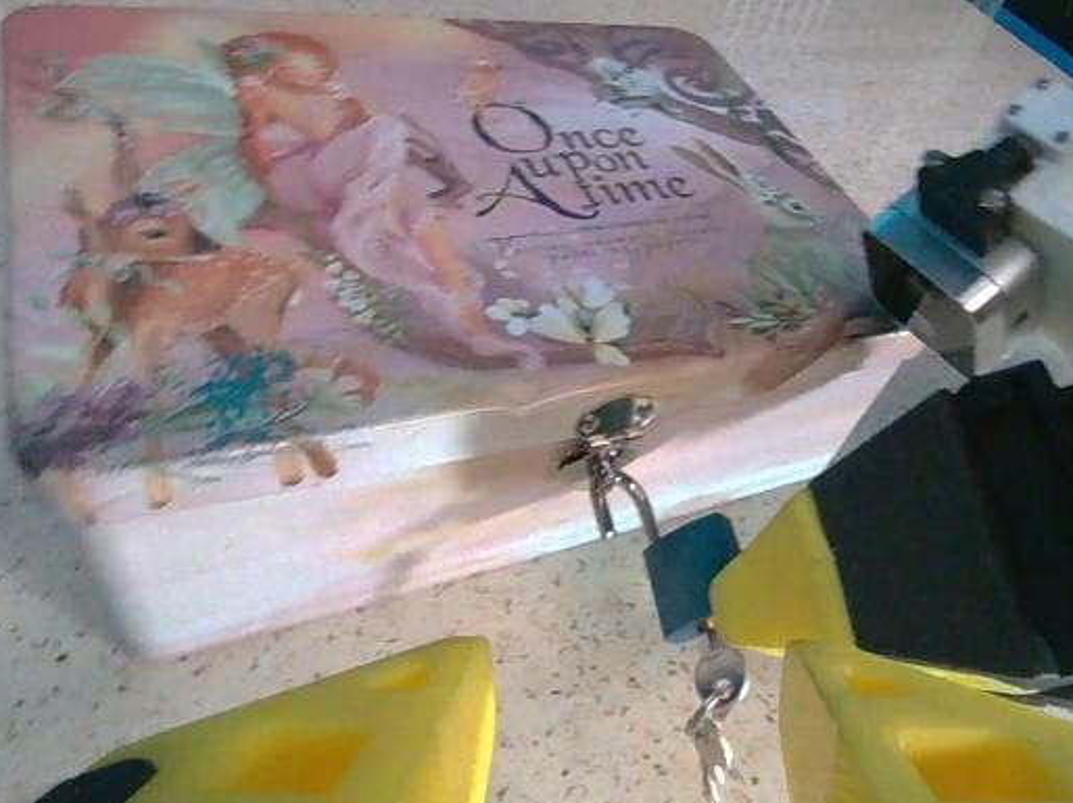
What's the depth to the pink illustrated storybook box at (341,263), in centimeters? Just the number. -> 20.0
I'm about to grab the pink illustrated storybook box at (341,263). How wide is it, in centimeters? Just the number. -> 21.3
